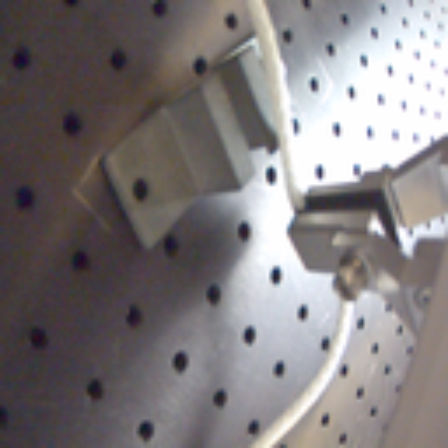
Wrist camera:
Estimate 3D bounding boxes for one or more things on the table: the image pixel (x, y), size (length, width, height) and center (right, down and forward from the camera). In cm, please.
grey metal bracket: [197, 145], [5.4, 2.9, 2.9], [-1.0, -1.9, 12.6] cm

